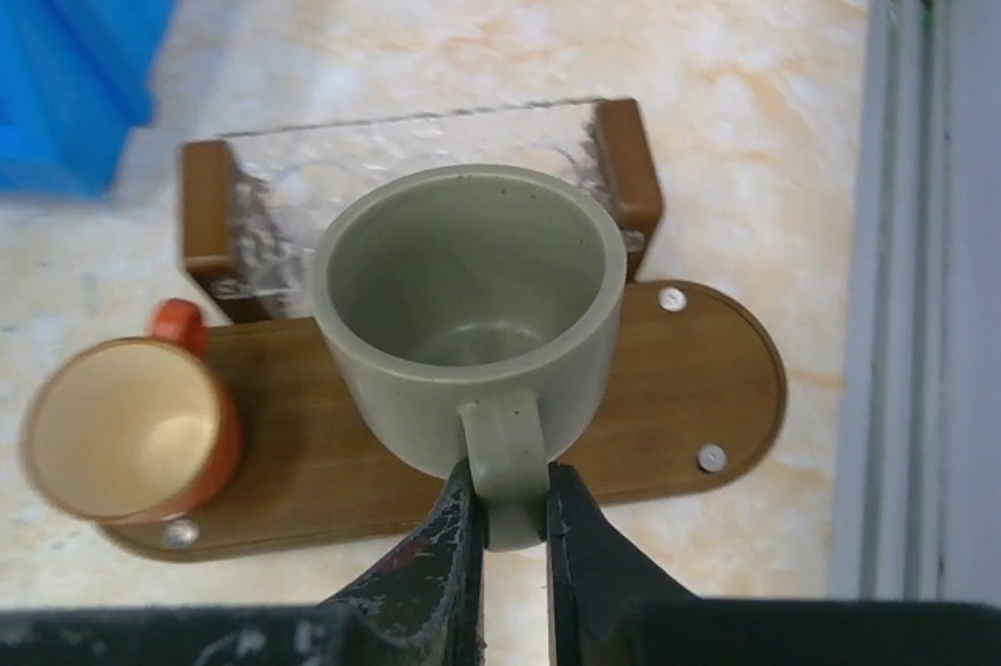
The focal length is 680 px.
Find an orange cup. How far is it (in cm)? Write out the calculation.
Position in the image: (131, 428)
Edge pixels: (87, 350), (185, 511)
Apparent size = sqrt((185 - 87)^2 + (511 - 350)^2) = 188 px
True size ≈ 6.7 cm
Depth = focal length * true size / apparent size = 680 * 6.7 / 188 = 24.2 cm
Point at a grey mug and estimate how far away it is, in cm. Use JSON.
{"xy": [469, 263], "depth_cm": 17.3}
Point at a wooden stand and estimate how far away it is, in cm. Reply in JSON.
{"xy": [321, 490], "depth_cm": 28.1}
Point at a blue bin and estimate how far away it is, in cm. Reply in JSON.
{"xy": [14, 98], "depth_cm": 27.2}
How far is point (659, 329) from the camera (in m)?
0.314
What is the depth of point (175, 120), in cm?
36.1
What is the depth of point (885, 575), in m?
0.327
